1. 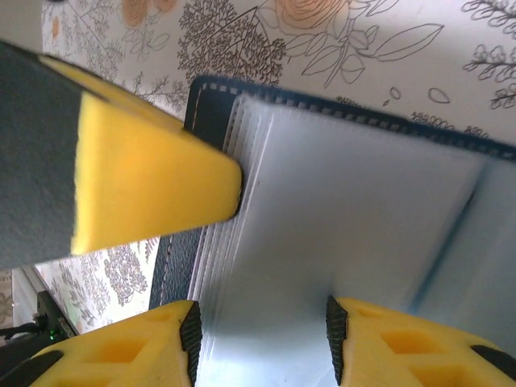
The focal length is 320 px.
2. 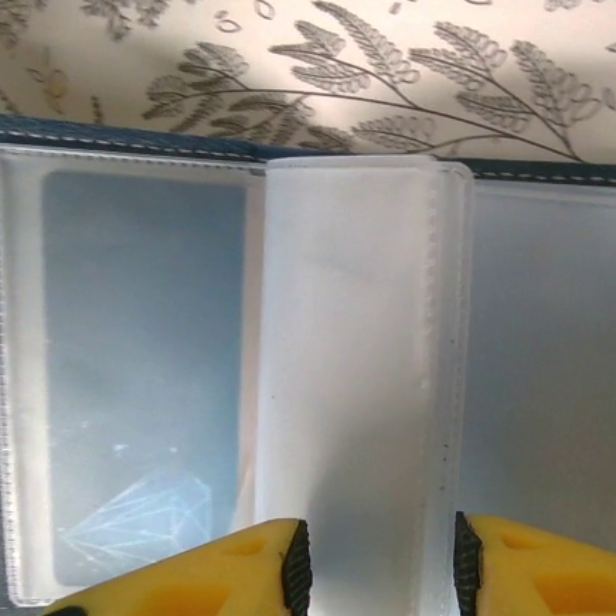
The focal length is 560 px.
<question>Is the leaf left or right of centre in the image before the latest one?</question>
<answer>right</answer>
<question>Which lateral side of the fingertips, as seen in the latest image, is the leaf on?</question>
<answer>right</answer>
